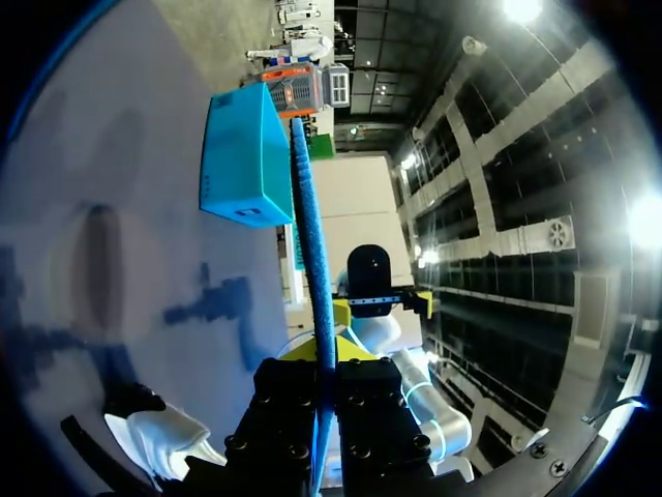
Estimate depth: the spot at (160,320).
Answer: Maybe 23.4 cm.
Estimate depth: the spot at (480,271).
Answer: Maybe 459.9 cm.
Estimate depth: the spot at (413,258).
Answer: Maybe 731.4 cm.
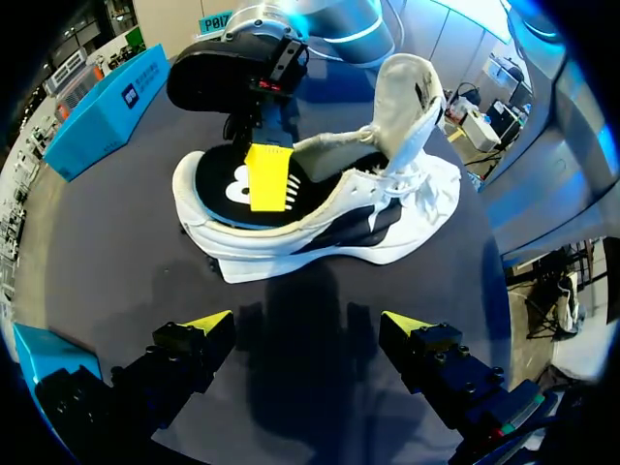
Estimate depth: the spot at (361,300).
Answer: Maybe 19.2 cm.
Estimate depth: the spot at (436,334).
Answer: Maybe 6.7 cm.
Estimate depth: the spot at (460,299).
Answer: Maybe 19.2 cm.
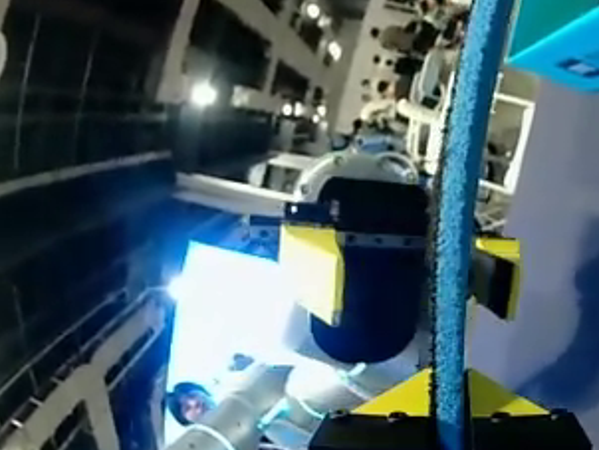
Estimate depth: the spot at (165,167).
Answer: Maybe 628.0 cm.
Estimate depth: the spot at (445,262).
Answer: Maybe 8.1 cm.
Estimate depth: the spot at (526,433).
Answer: Maybe 6.9 cm.
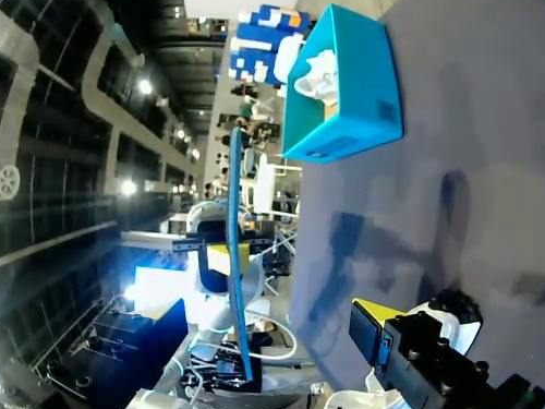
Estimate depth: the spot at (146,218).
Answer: Maybe 641.8 cm.
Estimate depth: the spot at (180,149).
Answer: Maybe 709.4 cm.
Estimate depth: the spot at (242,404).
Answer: Maybe 195.6 cm.
